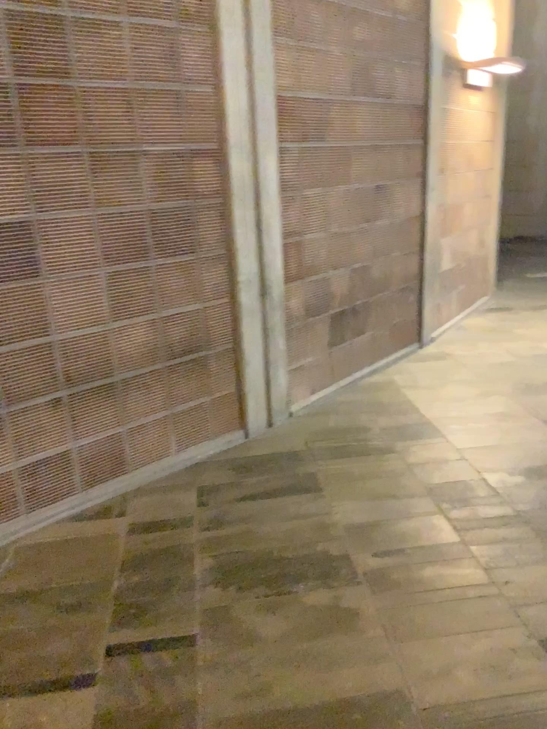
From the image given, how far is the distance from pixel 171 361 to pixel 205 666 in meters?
1.50

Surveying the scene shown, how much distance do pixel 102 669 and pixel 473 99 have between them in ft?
16.1

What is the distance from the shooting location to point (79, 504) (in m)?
2.78

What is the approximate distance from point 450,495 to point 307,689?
49.0 inches

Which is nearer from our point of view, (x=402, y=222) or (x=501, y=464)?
(x=501, y=464)

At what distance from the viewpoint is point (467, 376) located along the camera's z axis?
165 inches

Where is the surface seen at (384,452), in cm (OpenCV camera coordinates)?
(59, 51, 319)

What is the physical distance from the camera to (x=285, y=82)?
315 cm

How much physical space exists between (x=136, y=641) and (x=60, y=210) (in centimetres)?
166

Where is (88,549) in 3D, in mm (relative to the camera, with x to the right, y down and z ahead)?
(-752, 789, 2475)

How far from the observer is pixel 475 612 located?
6.66 feet

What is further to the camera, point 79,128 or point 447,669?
point 79,128

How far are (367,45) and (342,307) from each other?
158 cm

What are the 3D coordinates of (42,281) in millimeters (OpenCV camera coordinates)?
(-946, -307, 2496)

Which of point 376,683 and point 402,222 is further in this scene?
point 402,222

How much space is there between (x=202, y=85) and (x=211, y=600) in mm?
2227

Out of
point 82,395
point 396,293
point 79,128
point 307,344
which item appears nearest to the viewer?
point 79,128

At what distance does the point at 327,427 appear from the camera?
3.52 meters

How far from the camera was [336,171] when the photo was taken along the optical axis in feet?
11.8

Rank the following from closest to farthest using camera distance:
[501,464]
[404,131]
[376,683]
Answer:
[376,683] < [501,464] < [404,131]

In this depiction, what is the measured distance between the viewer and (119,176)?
2623 millimetres

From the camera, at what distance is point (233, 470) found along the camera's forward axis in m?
3.08

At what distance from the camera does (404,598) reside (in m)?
2.12
